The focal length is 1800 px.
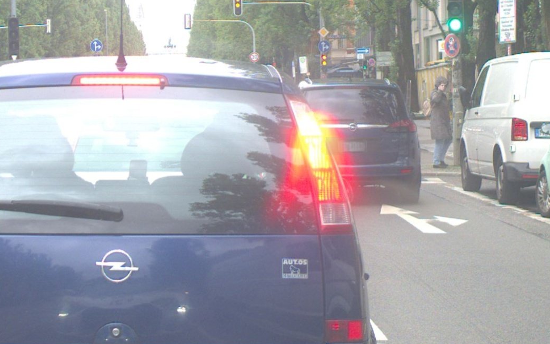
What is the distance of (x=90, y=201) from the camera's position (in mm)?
5526

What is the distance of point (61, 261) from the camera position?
534 cm

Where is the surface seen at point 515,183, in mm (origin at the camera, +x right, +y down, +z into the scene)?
(3110, 147, 23609)

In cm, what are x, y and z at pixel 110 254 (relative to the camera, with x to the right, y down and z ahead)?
(-49, 24, 537)

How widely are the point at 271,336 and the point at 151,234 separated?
1.54ft

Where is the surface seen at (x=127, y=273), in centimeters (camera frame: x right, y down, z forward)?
(-44, 30, 534)

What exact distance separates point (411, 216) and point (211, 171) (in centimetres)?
1539

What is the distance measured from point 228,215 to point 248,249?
54 centimetres

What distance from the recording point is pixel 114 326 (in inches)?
210

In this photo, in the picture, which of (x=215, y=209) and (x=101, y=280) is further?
(x=215, y=209)

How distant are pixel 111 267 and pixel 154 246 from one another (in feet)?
0.48

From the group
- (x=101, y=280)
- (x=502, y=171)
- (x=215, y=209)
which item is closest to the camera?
(x=101, y=280)

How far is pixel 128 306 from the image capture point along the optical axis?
533 centimetres

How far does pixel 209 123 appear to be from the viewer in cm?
552

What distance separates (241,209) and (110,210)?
43 cm

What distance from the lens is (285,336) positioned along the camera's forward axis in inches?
214

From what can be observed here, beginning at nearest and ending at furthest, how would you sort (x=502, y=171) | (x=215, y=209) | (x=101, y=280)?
(x=101, y=280) < (x=215, y=209) < (x=502, y=171)

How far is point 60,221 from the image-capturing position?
17.5 ft

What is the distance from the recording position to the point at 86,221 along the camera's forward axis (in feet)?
17.9

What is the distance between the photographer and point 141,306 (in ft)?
17.5

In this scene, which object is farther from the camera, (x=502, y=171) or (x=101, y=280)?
(x=502, y=171)

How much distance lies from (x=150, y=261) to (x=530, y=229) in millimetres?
14568
